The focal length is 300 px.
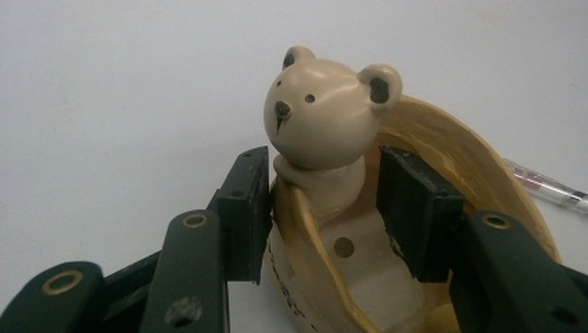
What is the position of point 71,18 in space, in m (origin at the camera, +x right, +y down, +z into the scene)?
(-0.162, -0.107, 0.217)

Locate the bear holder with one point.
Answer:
(289, 294)

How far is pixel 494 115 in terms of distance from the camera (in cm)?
21.8

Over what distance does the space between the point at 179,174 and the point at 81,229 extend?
0.168 ft

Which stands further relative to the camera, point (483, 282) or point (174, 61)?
point (174, 61)

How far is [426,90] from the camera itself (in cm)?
22.4

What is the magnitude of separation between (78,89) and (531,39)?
1.237 ft

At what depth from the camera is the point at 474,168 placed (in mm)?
98

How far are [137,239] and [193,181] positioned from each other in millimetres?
39

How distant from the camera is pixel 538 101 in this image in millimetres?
234

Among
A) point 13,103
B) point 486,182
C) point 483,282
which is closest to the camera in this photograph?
point 483,282

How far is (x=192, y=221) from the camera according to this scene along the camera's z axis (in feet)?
0.230

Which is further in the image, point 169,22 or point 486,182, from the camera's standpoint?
point 169,22

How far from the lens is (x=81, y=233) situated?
5.50 inches

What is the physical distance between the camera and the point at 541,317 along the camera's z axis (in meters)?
0.045

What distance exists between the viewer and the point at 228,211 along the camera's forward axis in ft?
0.236

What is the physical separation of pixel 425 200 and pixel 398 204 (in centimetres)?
1.3

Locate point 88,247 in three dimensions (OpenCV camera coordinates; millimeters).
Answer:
(-95, 37, 137)
